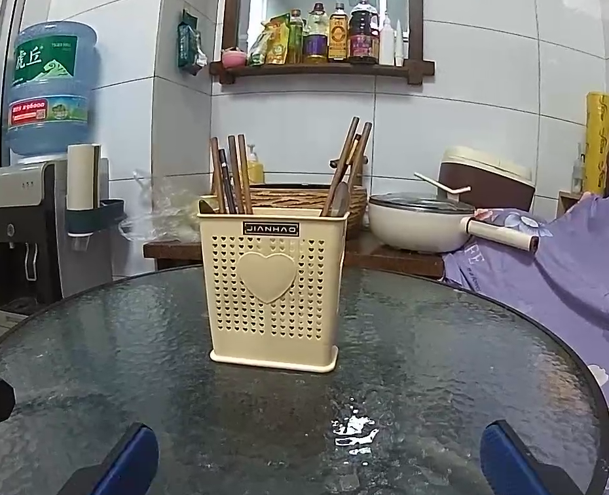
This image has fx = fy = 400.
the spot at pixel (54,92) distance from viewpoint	877 mm
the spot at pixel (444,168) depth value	1161 mm
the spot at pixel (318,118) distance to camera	1368 mm
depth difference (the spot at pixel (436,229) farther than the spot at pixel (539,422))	627 mm
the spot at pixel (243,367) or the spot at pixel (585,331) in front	the spot at pixel (243,367)
